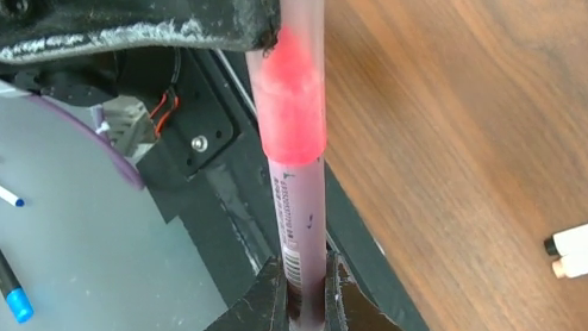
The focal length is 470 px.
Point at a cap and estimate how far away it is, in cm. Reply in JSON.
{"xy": [18, 301], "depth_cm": 53.3}
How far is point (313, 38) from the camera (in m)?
0.073
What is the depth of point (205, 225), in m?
0.407
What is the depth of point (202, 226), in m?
0.408
